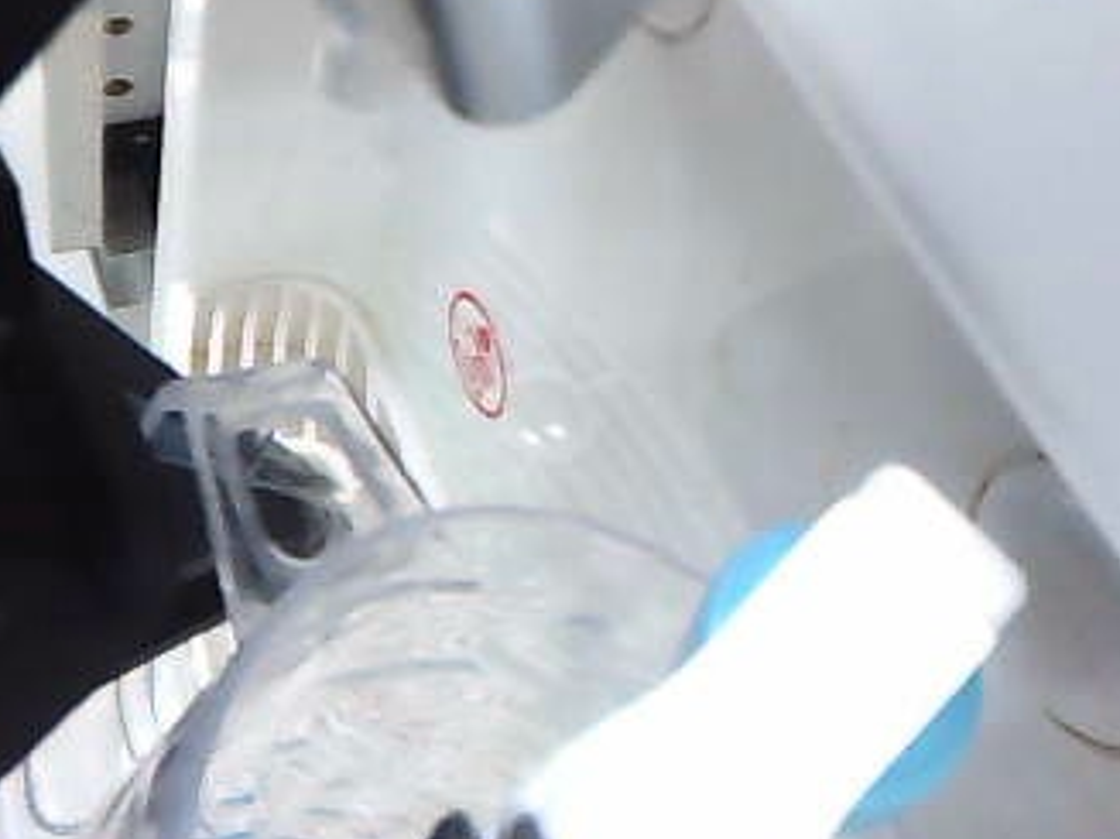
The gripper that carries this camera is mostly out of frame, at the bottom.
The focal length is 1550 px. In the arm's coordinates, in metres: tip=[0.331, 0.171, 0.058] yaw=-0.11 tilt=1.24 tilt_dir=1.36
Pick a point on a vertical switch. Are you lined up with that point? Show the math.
Vertical switch: at (789, 724)
Where the gripper would land if lowered straight down: (473, 830)
Error right in the image ~ 0.019 m
Error up in the image ~ 0.007 m
Image right, in the arm's axes = (cos(yaw), sin(yaw)) = (cos(-0.11), sin(-0.11)) = (0.994, -0.110)
Image up, in the arm's axes = (-sin(yaw), cos(yaw)) = (0.110, 0.994)
Move = error right * image right + error up * image up = 0.019 * (0.994, -0.110) + 0.007 * (0.110, 0.994) = (0.020, 0.005) m
Goal = tip + move = (0.331, 0.171) + (0.020, 0.005) = (0.351, 0.176) m
Distance to move = sqrt(0.020**2 + 0.005**2) = 0.021 m
Lined up (within 0.02 m)? 0.021 >= 0.02, so no
